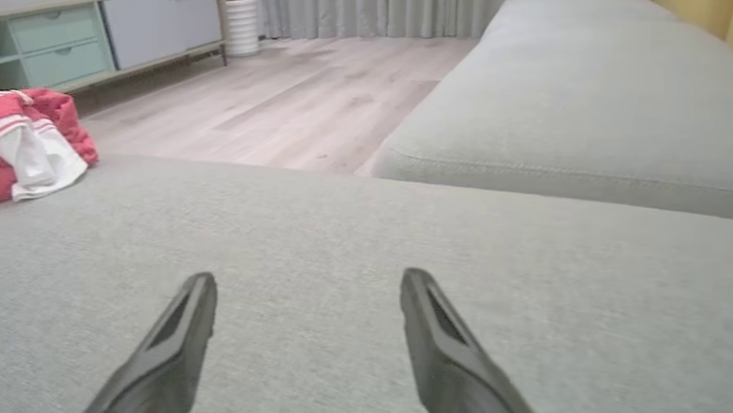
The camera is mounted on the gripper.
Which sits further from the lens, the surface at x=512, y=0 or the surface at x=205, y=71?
The surface at x=205, y=71
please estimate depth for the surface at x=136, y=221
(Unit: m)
Roughly 0.34 m
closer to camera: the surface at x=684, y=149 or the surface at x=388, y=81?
The surface at x=684, y=149
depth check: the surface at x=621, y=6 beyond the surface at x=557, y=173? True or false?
True
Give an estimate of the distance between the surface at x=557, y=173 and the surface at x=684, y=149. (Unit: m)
Roughly 0.13 m
